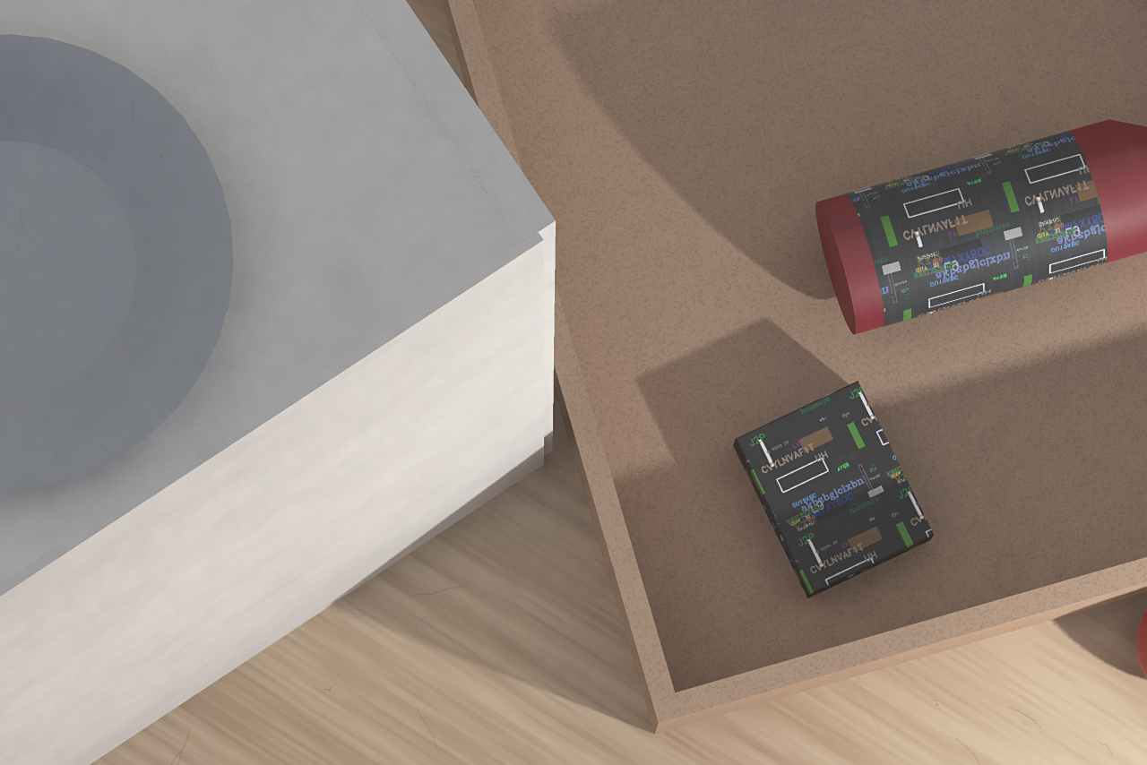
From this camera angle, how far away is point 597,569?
7.228ft

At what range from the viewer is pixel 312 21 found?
5.309 ft

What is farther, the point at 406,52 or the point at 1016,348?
the point at 1016,348

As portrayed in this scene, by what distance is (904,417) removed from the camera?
2213mm

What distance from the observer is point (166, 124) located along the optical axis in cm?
159.4

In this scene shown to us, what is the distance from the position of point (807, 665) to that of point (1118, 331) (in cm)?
25.2

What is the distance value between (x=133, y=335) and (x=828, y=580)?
65.8cm

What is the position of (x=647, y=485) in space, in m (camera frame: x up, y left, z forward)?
(-0.052, -0.037, 2.207)

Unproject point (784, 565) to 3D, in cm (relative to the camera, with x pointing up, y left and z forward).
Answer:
(-9.3, -10.7, 220.1)

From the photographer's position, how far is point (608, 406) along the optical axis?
87.12 inches

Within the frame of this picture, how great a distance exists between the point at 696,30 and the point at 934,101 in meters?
0.13

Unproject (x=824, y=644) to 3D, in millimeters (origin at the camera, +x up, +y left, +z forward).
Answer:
(-132, -127, 2195)

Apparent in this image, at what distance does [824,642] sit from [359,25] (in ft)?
2.19

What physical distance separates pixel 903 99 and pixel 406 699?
399 mm

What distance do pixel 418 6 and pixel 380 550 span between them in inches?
11.89

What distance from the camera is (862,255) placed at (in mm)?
2155

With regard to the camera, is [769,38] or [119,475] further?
[769,38]

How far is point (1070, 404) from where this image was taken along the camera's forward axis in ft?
7.26

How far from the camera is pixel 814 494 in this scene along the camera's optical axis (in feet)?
7.15

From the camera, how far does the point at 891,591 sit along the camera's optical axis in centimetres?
219.9

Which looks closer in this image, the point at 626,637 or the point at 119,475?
the point at 119,475
